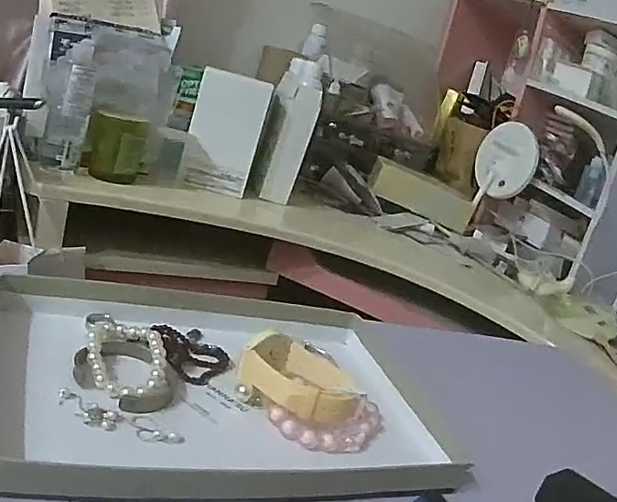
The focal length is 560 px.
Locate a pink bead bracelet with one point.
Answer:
(330, 430)

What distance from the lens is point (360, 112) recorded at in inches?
46.22

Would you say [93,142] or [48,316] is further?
[93,142]

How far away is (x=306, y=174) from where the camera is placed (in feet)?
3.63

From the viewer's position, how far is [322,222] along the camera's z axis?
36.60 inches

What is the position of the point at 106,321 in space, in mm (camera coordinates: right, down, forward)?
(-148, 51, 392)

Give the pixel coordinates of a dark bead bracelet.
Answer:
(196, 355)

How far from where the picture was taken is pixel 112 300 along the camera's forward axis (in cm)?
40.0

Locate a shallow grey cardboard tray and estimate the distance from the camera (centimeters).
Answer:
[0, 427], 25.4 centimeters

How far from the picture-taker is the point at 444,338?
1.966ft

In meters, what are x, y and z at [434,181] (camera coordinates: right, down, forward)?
(0.263, -0.146, 1.145)

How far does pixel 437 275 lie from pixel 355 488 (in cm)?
61.6

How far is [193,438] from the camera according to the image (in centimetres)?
30.9

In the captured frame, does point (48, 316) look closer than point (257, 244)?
Yes

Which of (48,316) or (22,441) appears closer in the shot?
(22,441)

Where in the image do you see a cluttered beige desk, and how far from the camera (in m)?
(265,213), 0.863 m

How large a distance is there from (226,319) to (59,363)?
14.8 cm

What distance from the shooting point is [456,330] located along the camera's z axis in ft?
2.84

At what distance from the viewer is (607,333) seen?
88.5 centimetres

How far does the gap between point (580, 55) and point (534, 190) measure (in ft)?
1.12

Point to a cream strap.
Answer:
[295,375]

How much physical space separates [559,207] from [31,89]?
3.337 ft

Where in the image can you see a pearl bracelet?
(124,355)
